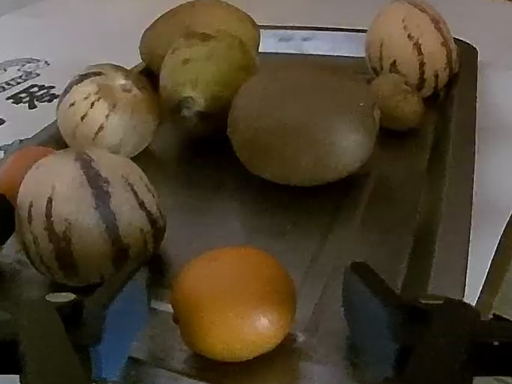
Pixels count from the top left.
[request] Which way would you flick the striped melon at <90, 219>, left or right from the camera's view, to shrink its gap to the orange at <233, 298>?
[reply] Right
[request] In a horizontally mirrored copy of this shot, the orange at <233, 298> sits on which side of the striped melon, right or left?
[reply] Left
[request] Which vertical line of a 3x3 composition grid lies closer to the dark metal tray at <400, 216>: right or left?
[reply] Right
